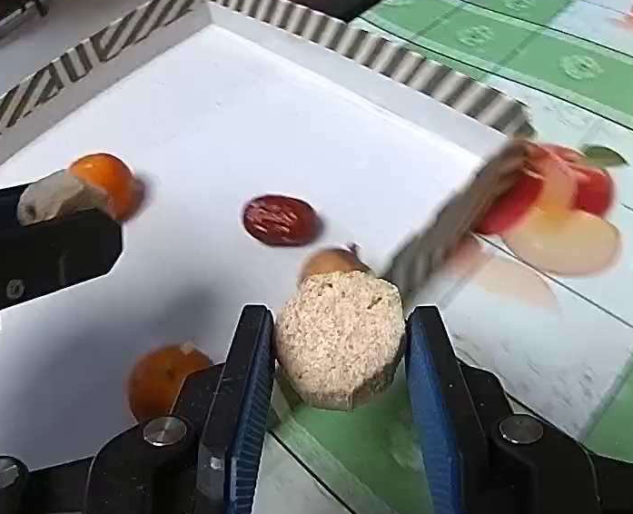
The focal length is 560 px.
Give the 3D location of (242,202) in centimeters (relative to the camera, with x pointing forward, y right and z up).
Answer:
(23.6, -3.1, 2.3)

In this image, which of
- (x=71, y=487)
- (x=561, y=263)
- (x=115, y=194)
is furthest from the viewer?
(x=115, y=194)

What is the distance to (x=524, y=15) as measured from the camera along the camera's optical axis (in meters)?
0.303

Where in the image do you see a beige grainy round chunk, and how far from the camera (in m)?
[340, 341], 0.113 m

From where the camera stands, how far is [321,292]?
0.120 m

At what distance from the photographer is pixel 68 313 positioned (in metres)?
0.216

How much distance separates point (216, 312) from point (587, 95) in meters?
0.203

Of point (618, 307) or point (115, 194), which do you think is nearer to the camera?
point (618, 307)

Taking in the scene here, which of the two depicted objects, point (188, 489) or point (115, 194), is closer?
point (188, 489)

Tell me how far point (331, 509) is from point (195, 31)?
0.283m

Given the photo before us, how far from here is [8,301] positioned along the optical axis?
0.392ft

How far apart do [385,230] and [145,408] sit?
111 millimetres

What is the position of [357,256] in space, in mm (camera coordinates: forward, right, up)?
(192, 14, 0)

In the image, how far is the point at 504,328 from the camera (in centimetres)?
18.5

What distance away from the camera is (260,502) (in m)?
0.164

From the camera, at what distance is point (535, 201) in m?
0.216

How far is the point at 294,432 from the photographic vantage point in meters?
0.177

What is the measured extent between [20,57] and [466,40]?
2.590 m
